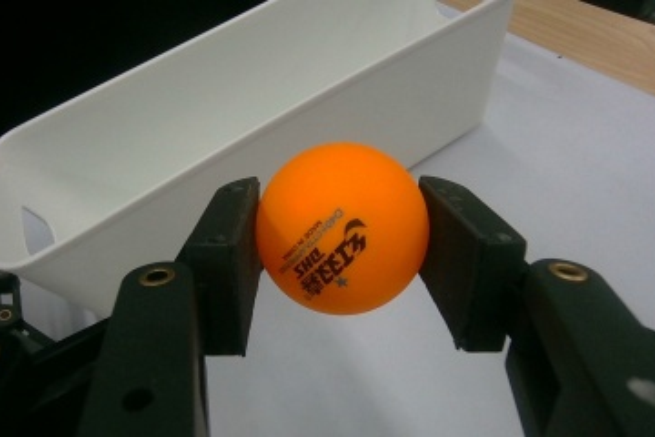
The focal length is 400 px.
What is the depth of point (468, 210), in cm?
8.3
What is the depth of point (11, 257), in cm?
16.5
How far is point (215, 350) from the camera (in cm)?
8.0
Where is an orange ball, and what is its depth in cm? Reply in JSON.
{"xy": [341, 226], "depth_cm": 7.9}
